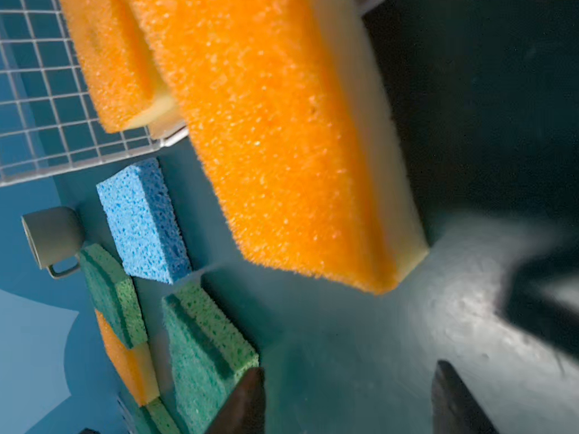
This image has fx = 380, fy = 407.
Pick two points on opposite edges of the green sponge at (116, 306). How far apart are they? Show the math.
Real size ≈ 11.8 cm
Opposite edges: (96, 244), (131, 348)
Apparent size = √((131 - 96)² + (348 - 244)²) = 110 px
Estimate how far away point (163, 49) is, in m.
0.113
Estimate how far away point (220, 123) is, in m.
0.108
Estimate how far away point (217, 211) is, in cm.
19.4
